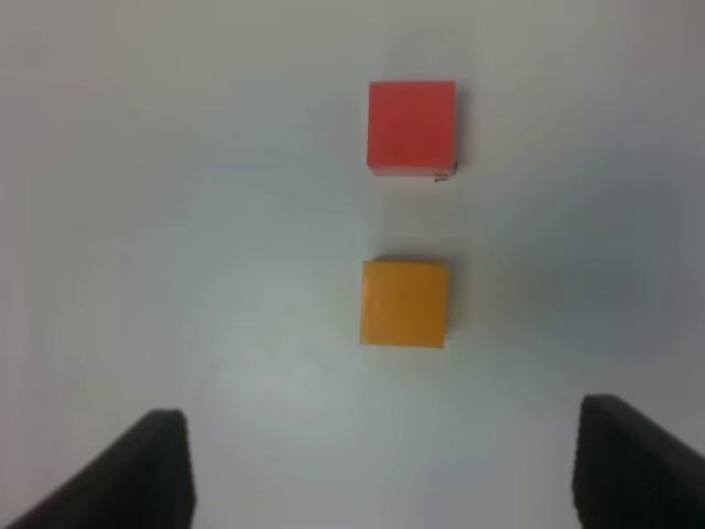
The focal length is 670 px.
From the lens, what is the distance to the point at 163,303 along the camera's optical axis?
14.75 inches

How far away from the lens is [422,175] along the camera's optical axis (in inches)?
13.83

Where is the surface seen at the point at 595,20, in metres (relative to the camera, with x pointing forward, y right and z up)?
(0.351, 0.124, 0.127)

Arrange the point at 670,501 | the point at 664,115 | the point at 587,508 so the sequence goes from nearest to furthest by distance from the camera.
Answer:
the point at 670,501, the point at 587,508, the point at 664,115

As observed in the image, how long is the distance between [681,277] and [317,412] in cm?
20.2

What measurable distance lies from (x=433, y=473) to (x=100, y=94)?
277mm

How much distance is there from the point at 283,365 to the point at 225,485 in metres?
0.07

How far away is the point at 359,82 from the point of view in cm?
36.3

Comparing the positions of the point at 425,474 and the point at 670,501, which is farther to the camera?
the point at 425,474

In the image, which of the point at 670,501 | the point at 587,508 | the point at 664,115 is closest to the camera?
the point at 670,501

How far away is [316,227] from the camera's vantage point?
0.37 metres

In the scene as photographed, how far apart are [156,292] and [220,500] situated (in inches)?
4.73

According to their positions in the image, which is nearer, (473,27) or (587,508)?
(587,508)

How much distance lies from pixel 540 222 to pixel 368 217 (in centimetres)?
9.0

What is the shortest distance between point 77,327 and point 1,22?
0.18m

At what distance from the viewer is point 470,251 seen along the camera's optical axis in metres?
0.36

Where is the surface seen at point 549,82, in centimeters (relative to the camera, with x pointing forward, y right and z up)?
(35.3, 10.1, 9.6)

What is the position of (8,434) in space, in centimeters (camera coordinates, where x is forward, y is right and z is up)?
(38.4, -19.6, -9.6)

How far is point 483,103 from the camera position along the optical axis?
0.36 meters

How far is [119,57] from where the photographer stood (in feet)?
1.24

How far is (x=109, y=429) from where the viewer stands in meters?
0.38

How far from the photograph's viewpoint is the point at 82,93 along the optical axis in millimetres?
380
